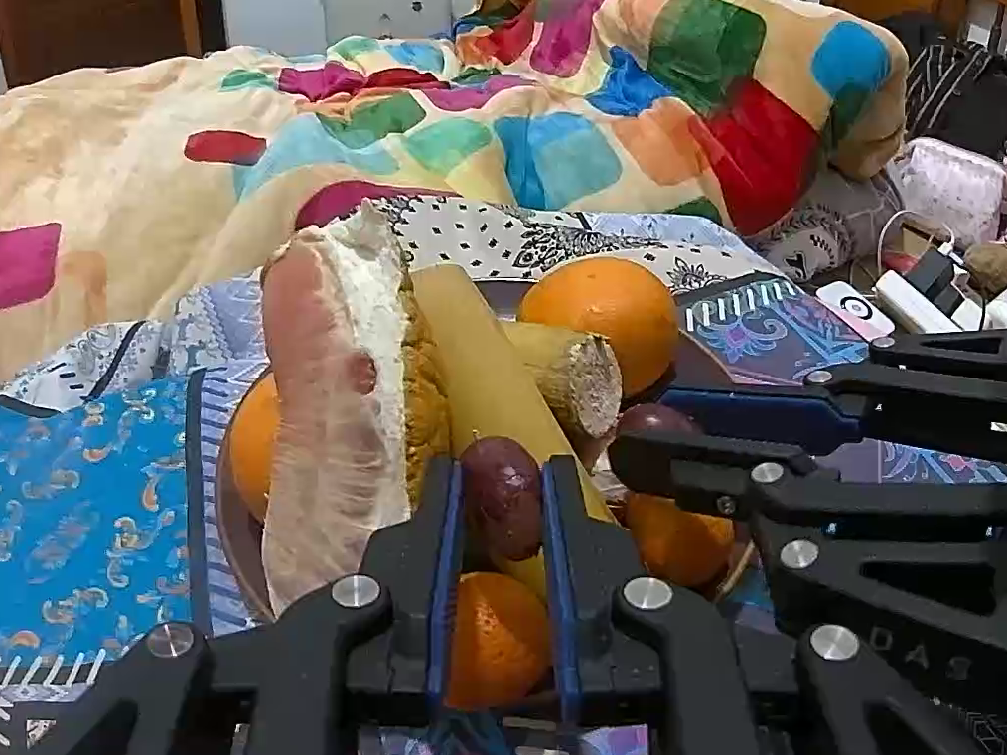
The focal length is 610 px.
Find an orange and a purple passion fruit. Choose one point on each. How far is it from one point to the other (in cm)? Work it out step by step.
Orange: at (494, 634), depth: about 12.4 cm
Purple passion fruit: at (502, 494), depth: about 11.5 cm
Gap across the image: about 3.6 cm
Depth gap = 12.4 - 11.5 = 0.9 cm
Total distance = sqrt(gap across the image^2 + depth gap^2) = sqrt(3.6^2 + 0.9^2) = 3.7 cm
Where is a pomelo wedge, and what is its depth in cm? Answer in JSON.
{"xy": [332, 396], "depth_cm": 13.6}
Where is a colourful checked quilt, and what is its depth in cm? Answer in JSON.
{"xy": [504, 117], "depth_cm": 58.8}
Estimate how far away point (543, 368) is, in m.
0.176
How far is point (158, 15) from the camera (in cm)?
192.2
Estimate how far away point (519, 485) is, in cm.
11.6
